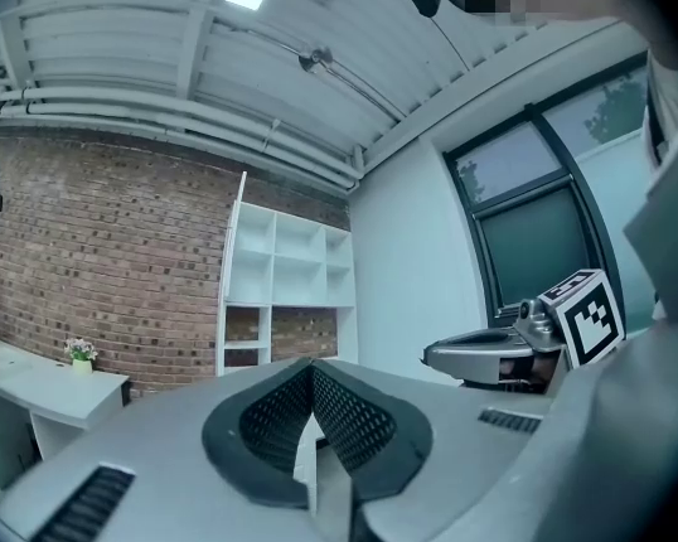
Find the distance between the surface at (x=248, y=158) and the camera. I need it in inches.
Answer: 57.7
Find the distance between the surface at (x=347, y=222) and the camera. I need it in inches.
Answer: 86.2
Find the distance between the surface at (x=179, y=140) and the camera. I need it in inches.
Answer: 42.4
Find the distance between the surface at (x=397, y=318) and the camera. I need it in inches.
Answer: 62.7
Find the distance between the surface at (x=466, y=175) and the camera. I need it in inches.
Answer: 59.2
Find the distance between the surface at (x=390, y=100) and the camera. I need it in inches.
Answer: 52.5
